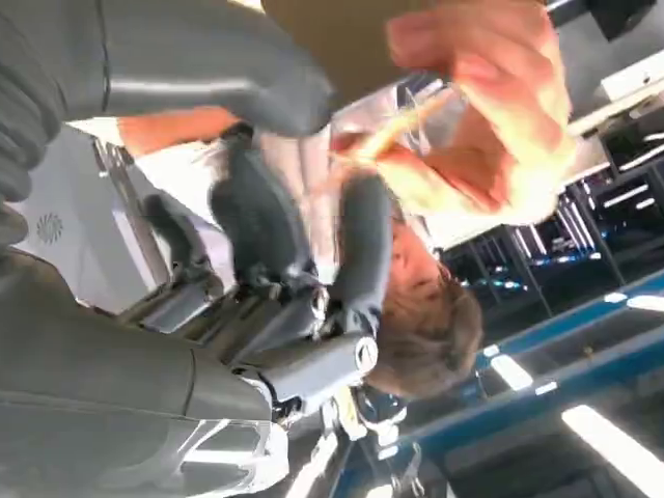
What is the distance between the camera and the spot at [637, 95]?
2.24 meters
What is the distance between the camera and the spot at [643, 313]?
3.83 meters
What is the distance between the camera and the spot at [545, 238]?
5.87 meters
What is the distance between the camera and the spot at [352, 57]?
0.29 meters
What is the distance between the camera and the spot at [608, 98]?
2.27 meters
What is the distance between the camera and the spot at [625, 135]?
2.63 meters
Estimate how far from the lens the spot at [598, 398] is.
3.44 meters
